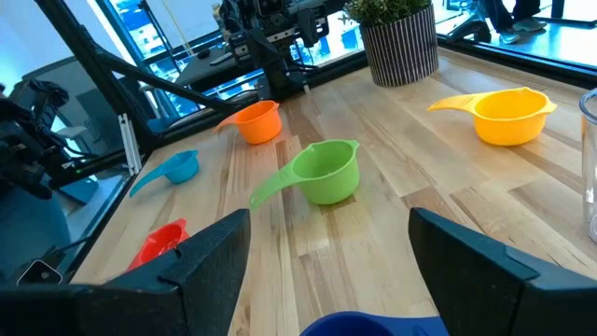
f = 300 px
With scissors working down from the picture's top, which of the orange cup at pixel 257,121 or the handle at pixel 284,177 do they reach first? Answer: The orange cup.
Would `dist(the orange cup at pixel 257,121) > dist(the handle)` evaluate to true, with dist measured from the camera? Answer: Yes.
